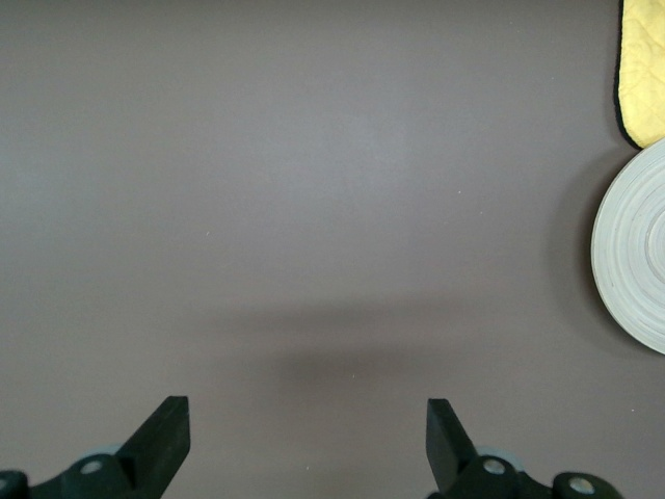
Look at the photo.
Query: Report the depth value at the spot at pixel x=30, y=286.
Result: around 0.556 m
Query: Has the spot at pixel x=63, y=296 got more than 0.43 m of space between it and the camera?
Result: yes
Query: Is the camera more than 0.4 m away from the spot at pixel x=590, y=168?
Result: yes
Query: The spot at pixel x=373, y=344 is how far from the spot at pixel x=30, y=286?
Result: around 0.483 m
